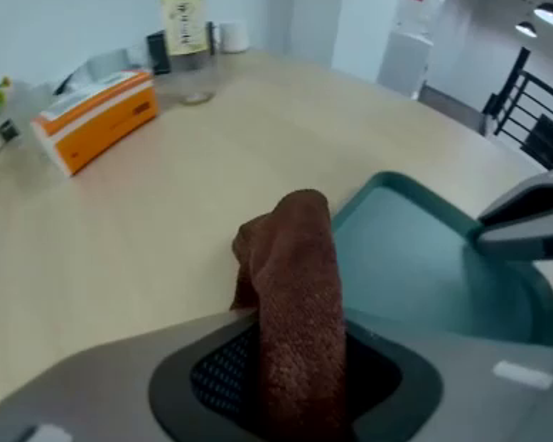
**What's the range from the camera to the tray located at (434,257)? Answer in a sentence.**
In camera coordinates, the tray located at (434,257) has a depth of 0.156 m.

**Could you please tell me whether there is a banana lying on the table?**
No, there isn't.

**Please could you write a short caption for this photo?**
Gripper holding a brown cloth over a table

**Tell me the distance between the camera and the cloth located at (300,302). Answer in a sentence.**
The distance from the camera to the cloth located at (300,302) is 0.083 m.

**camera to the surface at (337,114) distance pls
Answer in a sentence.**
Along the camera's viewing axis, the surface at (337,114) is 0.302 m out.

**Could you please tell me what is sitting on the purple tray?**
The tray is actually teal, and it looks empty.

